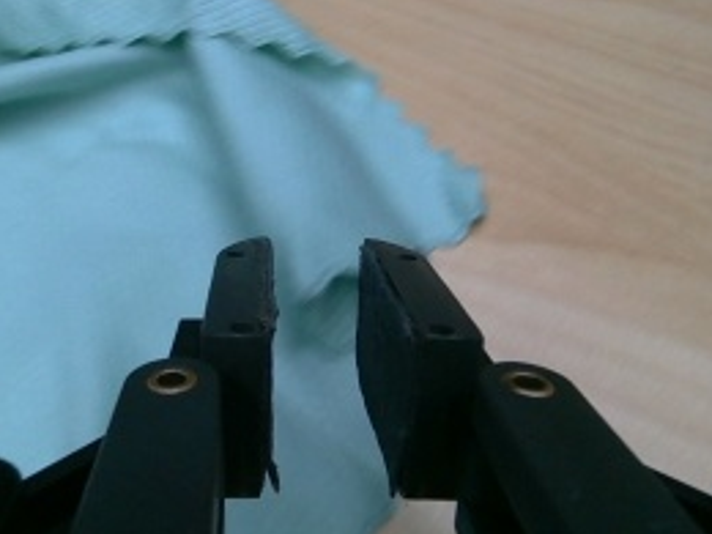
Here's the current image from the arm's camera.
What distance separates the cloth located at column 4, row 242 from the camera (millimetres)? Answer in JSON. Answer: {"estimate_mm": 154}
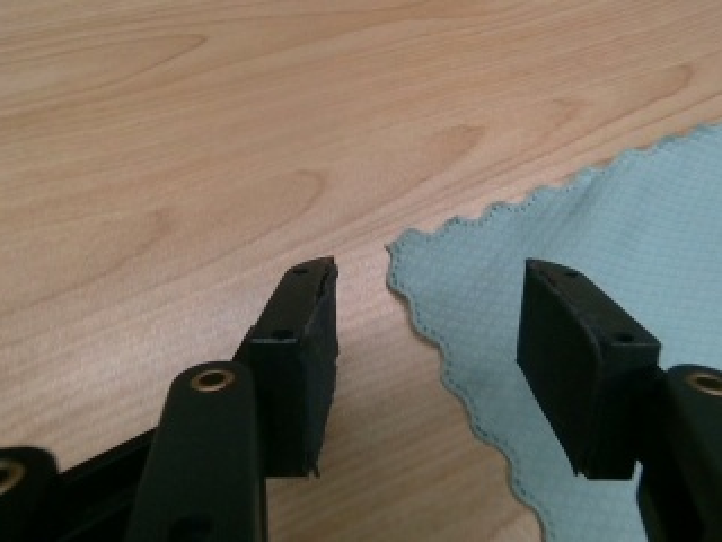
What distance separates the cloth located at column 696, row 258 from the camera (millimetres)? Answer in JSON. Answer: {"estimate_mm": 133}
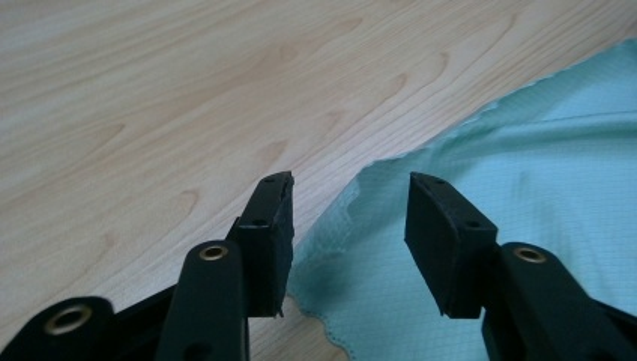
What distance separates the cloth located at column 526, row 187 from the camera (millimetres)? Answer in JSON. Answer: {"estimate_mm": 156}
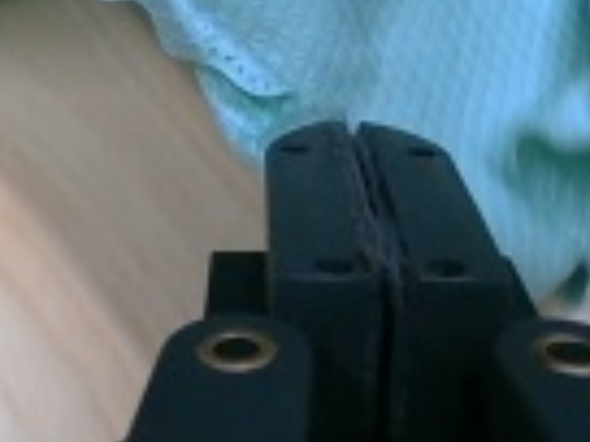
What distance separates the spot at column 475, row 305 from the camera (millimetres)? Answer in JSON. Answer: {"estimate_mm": 76}
